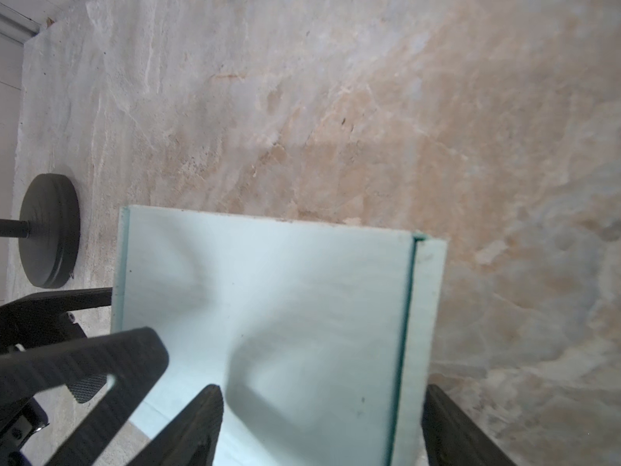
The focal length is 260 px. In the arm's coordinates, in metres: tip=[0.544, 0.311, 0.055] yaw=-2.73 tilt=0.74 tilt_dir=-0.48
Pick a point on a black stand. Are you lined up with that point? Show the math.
Black stand: at (46, 228)
Going straight down, the gripper lands at: (313, 401)
Error right in the picture ≈ -0.308 m
Error up in the picture ≈ 0.087 m
Picture right, in the arm's axes = (cos(yaw), sin(yaw)) = (cos(-2.73), sin(-2.73)) = (-0.916, -0.400)
Picture up, in the arm's axes = (-sin(yaw), cos(yaw)) = (0.400, -0.916)
Move = error right · picture right + error up · picture up = -0.308 · (-0.916, -0.400) + 0.087 · (0.400, -0.916) = (0.317, 0.044) m
New position = tip + move = (0.544, 0.311) + (0.317, 0.044) = (0.861, 0.355) m
Distance to move = √(0.317² + 0.044²) = 0.320 m
Lined up (within 0.02 m)? 0.320 ≥ 0.02, so no
